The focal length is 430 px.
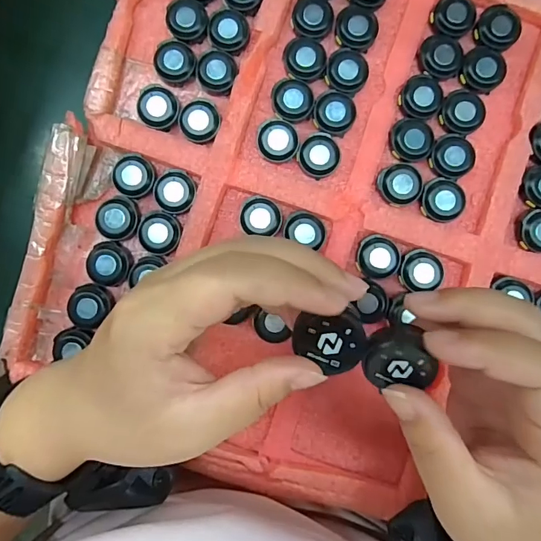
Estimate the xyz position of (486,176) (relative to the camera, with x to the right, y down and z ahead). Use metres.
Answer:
(0.155, -0.068, 0.298)

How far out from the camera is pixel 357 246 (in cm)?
30.0

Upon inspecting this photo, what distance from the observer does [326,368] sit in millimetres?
179

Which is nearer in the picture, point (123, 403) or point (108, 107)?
point (123, 403)

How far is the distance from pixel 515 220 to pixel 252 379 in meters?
0.232

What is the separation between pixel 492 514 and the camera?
17.3cm

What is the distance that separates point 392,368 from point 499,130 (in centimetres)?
21.7

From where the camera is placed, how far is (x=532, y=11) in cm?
27.7

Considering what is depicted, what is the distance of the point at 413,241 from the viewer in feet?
0.959

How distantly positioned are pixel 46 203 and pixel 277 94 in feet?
0.573

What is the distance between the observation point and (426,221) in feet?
0.958

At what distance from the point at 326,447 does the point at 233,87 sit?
260mm

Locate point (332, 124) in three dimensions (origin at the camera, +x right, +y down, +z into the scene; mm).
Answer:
(43, -102, 288)

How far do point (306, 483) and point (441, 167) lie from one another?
23.2 cm

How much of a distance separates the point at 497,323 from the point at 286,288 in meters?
0.087

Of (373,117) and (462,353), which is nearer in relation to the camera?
(462,353)

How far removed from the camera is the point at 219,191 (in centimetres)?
29.4

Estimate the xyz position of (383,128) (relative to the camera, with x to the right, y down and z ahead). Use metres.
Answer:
(0.081, -0.101, 0.294)

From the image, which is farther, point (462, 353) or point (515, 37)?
point (515, 37)

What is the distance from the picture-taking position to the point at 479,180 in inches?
11.76

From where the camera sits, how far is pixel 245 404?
0.169 meters
